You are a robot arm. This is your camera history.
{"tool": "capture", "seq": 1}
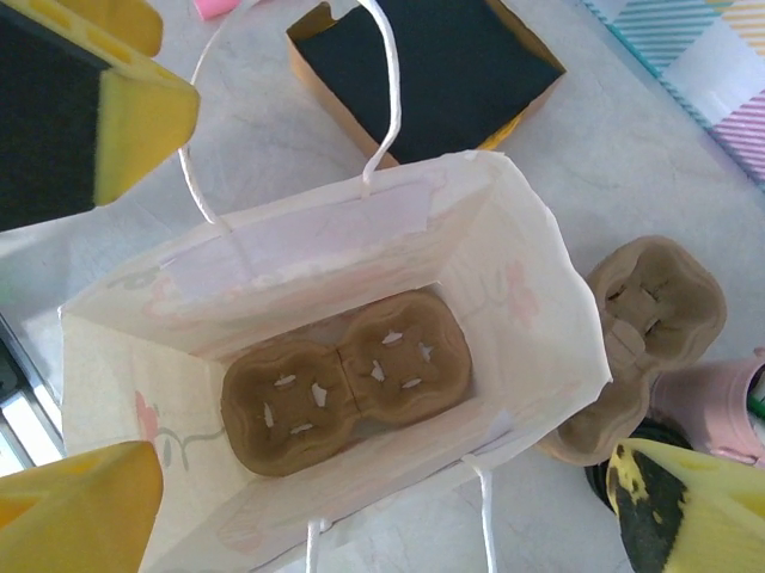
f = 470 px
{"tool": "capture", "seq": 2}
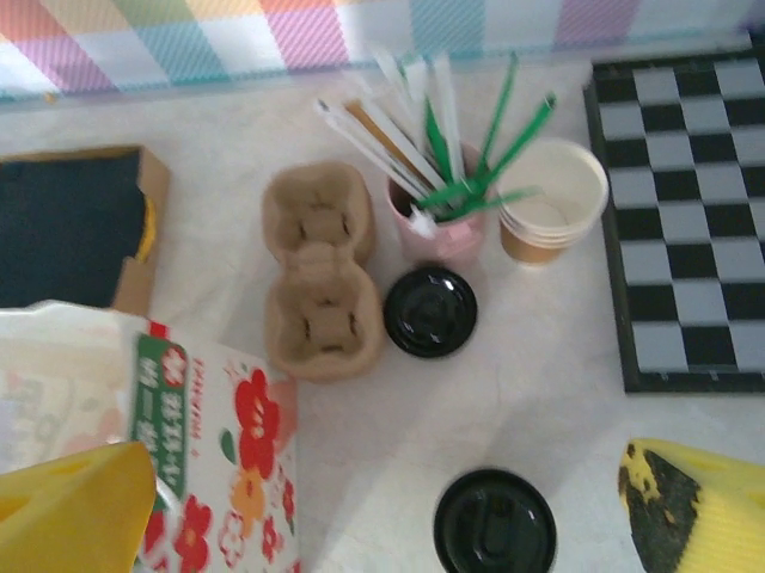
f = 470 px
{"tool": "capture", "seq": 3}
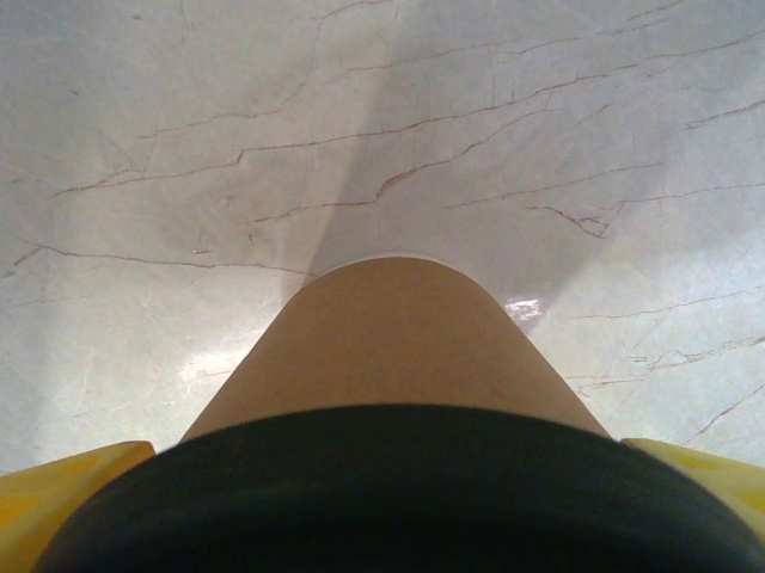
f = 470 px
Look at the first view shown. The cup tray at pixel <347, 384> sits 0.328 m from the gripper's fingertips.
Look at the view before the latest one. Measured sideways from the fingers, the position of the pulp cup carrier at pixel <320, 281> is 0.056 m to the left.
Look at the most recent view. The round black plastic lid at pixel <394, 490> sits 0.052 m from the gripper's fingertips.
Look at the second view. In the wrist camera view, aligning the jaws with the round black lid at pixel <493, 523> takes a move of 0.082 m to the right and 0.230 m down.
